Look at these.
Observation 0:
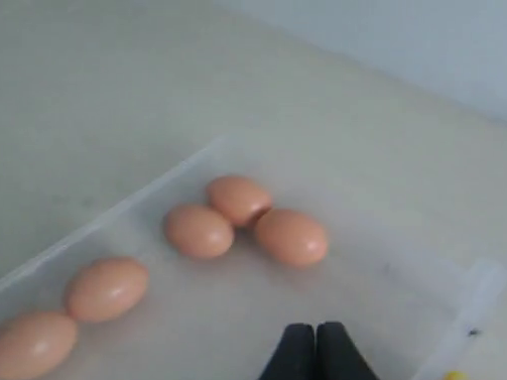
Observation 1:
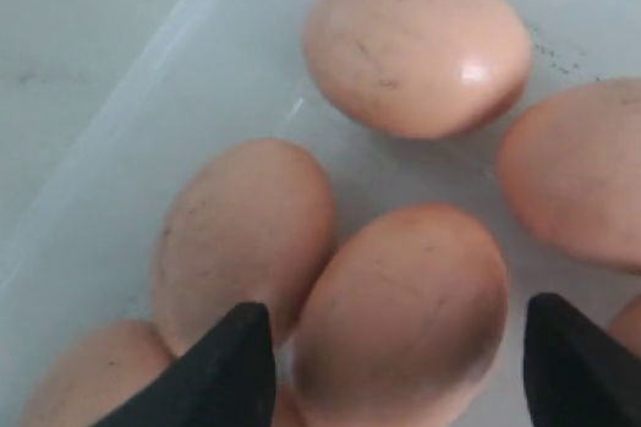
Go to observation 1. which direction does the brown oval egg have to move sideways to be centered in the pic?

left

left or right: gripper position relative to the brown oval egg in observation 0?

right

